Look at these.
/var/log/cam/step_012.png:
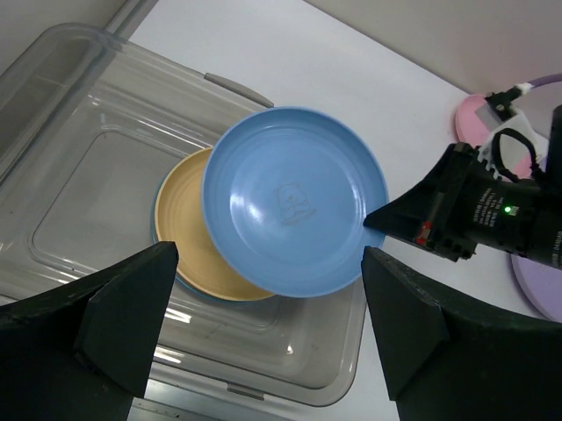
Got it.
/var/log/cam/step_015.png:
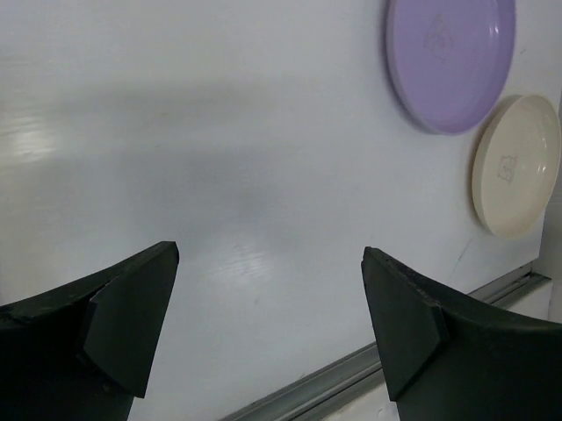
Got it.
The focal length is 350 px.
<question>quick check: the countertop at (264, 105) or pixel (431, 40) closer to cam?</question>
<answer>The countertop at (264, 105).</answer>
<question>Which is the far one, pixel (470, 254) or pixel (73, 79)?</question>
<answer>Pixel (470, 254).</answer>
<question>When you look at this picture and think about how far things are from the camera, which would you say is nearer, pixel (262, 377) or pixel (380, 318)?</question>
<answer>Pixel (380, 318).</answer>
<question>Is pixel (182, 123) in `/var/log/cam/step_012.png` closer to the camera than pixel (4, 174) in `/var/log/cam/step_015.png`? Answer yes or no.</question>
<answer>No.</answer>
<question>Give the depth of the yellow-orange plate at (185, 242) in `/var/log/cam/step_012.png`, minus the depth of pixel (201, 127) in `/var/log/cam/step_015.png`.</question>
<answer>130 mm.</answer>
